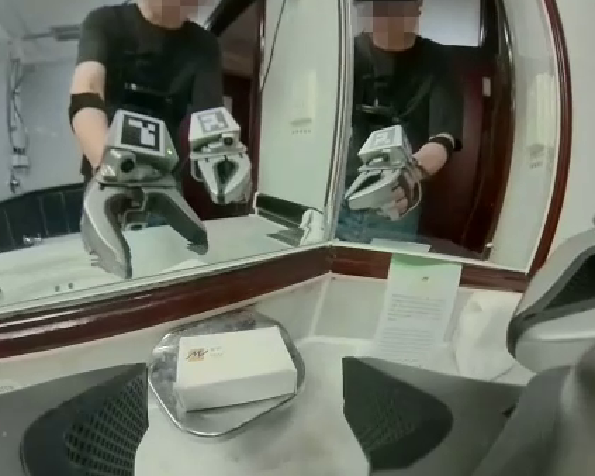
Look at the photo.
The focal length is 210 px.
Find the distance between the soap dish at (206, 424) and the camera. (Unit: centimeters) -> 8.6
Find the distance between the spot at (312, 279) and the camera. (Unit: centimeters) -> 23.1
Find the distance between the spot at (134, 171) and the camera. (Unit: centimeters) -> 19.7
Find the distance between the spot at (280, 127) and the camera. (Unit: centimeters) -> 67.9
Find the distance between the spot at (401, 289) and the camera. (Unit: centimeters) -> 22.2
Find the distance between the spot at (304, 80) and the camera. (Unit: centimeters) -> 56.9
